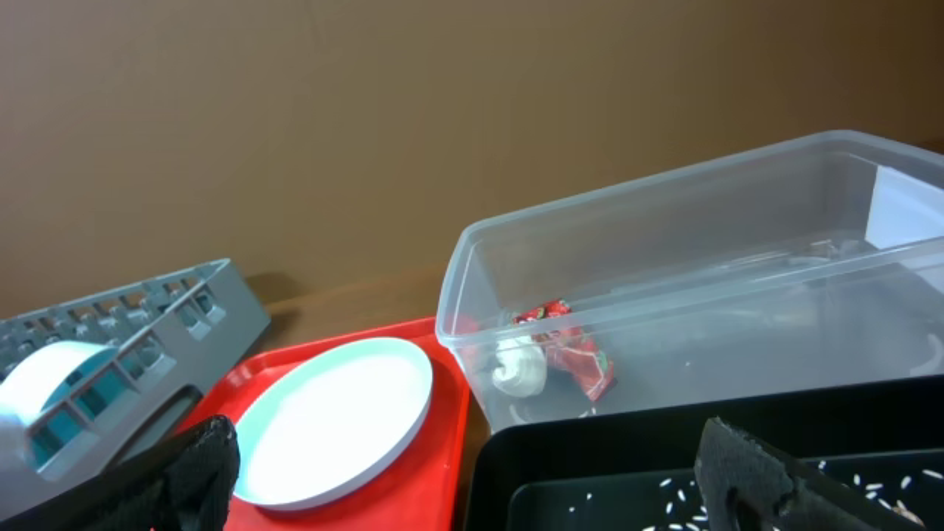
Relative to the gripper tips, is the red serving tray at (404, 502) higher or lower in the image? lower
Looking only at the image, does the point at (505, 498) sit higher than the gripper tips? no
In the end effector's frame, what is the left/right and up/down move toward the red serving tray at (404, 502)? left 0.042 m, then down 0.203 m
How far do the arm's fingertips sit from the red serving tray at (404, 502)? 0.256 m
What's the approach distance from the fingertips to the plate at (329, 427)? 0.240 m
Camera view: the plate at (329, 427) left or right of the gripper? left
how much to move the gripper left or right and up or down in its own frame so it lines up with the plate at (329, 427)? left 0.119 m, then down 0.225 m
